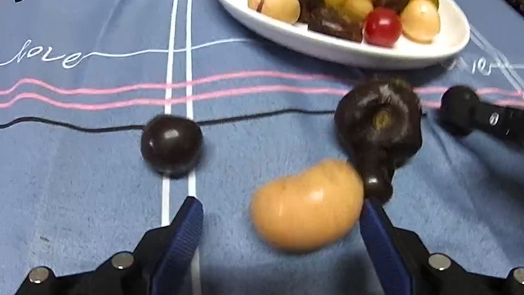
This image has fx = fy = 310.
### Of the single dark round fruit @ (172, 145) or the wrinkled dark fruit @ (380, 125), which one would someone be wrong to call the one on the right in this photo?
the single dark round fruit

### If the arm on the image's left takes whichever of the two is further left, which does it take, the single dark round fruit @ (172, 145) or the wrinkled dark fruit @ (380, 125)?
the single dark round fruit

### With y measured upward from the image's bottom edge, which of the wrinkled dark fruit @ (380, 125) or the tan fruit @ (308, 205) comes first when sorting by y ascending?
the tan fruit

